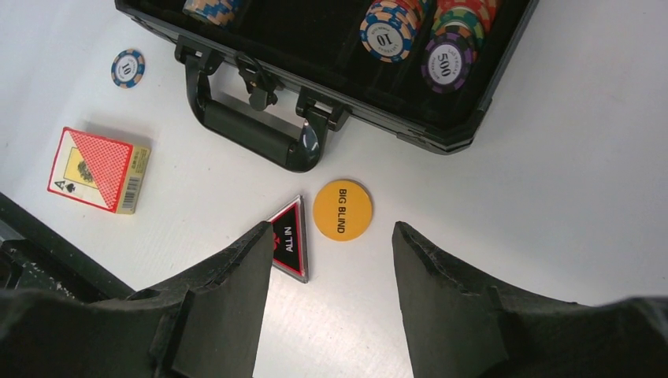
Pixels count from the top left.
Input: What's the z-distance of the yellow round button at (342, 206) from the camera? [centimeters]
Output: 26.7cm
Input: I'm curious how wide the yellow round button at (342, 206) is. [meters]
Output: 0.047m
